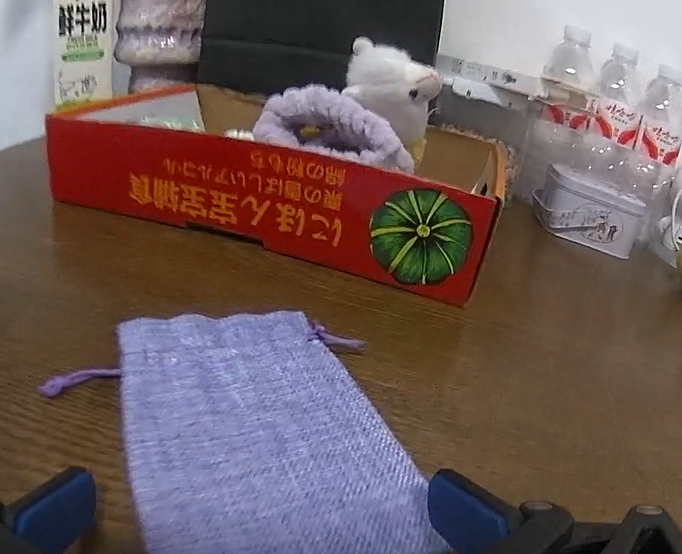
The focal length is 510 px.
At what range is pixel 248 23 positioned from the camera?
20.12 inches

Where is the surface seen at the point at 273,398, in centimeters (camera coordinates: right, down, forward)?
(-2.7, 4.8, 19.8)

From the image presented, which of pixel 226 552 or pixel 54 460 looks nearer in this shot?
pixel 226 552

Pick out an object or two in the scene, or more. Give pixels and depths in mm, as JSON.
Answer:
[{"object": "tin", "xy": [591, 214], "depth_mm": 479}, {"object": "flat purple drawstring pouch", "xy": [261, 462], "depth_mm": 168}]

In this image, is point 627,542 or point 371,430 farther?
point 371,430

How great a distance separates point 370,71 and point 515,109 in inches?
8.93

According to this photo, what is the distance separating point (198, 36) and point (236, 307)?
16.74 inches

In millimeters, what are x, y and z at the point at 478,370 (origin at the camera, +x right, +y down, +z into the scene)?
(71, 46, 253)

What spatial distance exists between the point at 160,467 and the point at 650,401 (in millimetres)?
268

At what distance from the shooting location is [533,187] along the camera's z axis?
1.857ft

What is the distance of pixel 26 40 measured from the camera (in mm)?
688

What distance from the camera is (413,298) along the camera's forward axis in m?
0.309

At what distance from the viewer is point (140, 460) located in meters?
0.157

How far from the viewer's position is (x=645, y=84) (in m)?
0.519

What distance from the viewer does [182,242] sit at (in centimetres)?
32.7

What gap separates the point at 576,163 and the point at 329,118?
0.364m

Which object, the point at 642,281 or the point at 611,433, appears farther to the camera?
the point at 642,281

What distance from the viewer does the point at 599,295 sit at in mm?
382
